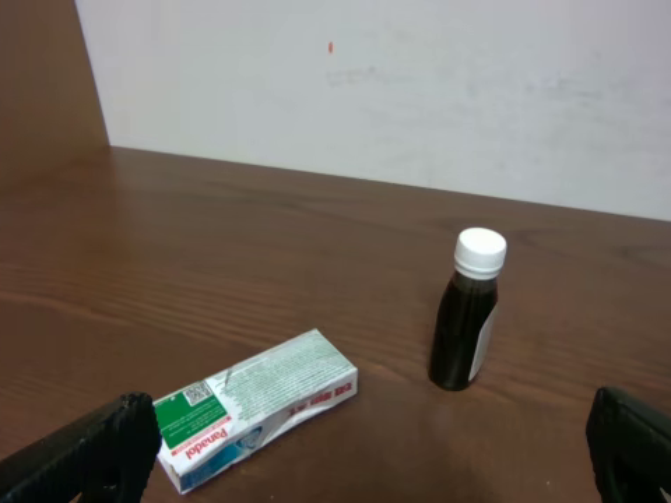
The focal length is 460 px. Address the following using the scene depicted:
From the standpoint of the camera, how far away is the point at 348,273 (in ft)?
1.439

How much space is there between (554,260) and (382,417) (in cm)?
27.8

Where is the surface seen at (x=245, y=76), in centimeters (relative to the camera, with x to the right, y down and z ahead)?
(-11.8, -23.0, 60.2)

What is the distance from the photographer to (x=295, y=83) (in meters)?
0.588

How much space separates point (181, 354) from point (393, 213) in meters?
0.302

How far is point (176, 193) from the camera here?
0.585 metres

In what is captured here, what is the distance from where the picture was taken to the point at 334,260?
0.458 m

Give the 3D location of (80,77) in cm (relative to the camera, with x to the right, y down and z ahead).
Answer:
(-35.4, -24.2, 64.9)

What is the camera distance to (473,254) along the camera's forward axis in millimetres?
263

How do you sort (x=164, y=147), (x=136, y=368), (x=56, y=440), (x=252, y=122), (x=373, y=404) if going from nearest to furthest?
(x=56, y=440)
(x=373, y=404)
(x=136, y=368)
(x=252, y=122)
(x=164, y=147)

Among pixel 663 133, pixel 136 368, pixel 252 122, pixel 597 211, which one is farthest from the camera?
pixel 252 122

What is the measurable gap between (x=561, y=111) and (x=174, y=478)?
1.720ft

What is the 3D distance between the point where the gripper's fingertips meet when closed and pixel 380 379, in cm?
23.7

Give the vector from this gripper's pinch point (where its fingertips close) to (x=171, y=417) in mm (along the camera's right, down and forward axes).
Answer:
(-97, 59, 164)

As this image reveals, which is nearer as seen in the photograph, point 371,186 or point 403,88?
point 403,88

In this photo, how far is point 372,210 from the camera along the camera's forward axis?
0.555 meters

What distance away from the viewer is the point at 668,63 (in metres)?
0.459

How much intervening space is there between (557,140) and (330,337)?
1.237 ft

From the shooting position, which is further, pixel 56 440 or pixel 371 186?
pixel 371 186

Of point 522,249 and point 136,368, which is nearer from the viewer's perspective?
point 136,368

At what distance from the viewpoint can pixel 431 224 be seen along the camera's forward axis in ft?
1.724

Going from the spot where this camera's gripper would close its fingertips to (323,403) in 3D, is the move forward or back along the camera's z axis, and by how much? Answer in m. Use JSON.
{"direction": "forward", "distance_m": 0.195}

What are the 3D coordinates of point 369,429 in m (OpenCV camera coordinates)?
(0.022, 0.114, 0.288)

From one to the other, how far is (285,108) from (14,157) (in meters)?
0.342

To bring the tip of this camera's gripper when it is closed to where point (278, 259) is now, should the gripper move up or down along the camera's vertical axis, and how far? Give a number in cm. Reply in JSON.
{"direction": "up", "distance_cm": 2.6}

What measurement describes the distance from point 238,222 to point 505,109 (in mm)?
341

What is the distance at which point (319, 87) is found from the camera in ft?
1.906
